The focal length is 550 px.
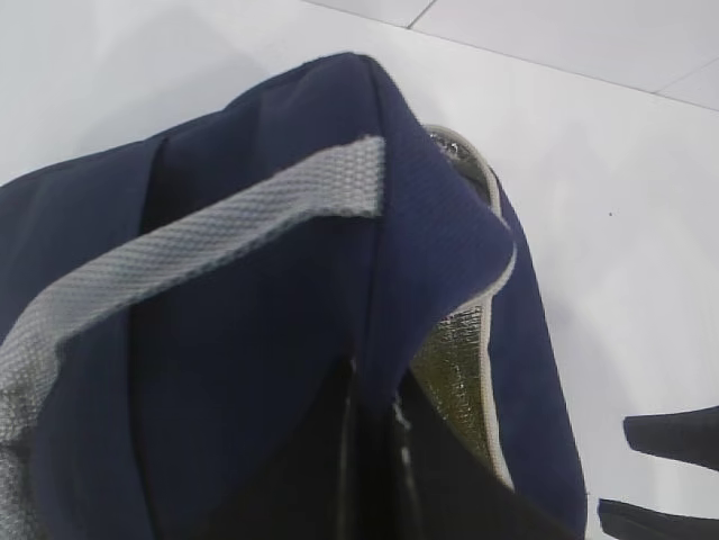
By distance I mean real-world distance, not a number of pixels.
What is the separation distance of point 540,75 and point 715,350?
35.1 centimetres

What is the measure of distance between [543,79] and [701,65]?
197mm

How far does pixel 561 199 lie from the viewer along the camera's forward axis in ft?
1.801

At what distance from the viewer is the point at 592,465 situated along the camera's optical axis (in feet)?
1.544

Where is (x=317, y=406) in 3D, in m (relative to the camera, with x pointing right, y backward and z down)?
(-0.007, -0.094, 0.026)

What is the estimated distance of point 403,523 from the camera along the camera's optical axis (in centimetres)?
6.5

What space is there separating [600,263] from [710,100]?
0.342 meters

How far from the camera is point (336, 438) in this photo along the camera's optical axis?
84 mm

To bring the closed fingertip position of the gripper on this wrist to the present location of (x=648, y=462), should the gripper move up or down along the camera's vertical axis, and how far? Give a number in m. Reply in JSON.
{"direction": "down", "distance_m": 0.155}

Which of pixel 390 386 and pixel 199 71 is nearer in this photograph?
pixel 390 386

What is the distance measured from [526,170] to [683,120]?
0.312m

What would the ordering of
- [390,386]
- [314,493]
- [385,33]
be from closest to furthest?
[314,493]
[390,386]
[385,33]

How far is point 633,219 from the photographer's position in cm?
59.6

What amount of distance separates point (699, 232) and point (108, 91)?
0.636 metres

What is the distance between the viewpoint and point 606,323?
530mm

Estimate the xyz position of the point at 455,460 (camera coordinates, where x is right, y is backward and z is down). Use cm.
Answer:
(1.4, -7.8, 2.9)

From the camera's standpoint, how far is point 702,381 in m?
0.578

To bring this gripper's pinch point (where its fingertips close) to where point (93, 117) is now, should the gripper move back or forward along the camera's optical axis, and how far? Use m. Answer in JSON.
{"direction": "forward", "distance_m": 0.231}

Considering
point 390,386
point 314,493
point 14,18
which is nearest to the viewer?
point 314,493

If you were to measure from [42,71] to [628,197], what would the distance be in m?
0.555

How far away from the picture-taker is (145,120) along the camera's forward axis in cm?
36.6

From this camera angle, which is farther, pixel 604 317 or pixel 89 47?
pixel 604 317

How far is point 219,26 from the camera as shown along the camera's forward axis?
0.414 meters

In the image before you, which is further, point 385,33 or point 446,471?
point 385,33

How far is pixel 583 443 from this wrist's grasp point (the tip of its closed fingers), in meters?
0.420

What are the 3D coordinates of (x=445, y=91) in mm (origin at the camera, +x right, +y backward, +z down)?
(79, -511, -148)

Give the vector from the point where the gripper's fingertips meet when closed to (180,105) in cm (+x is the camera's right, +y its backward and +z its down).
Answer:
(-12.6, -26.1, -13.6)
